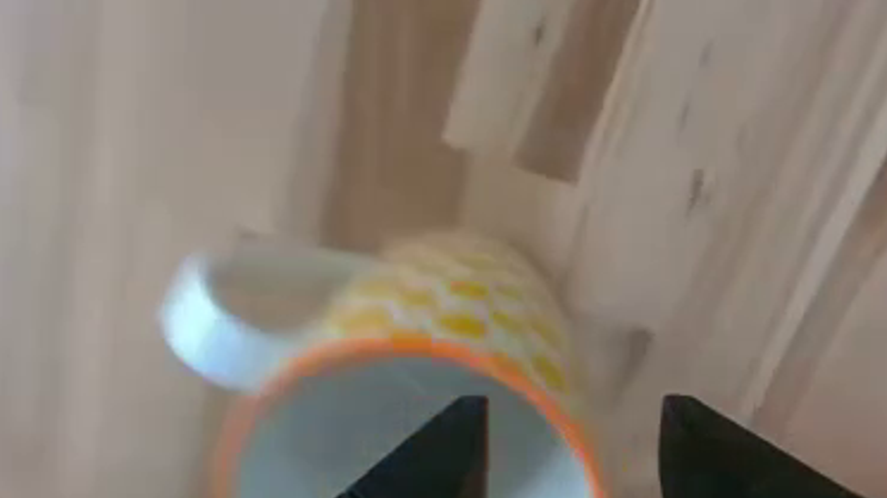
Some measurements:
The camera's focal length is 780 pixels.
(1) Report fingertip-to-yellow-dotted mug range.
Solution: ~62 millimeters
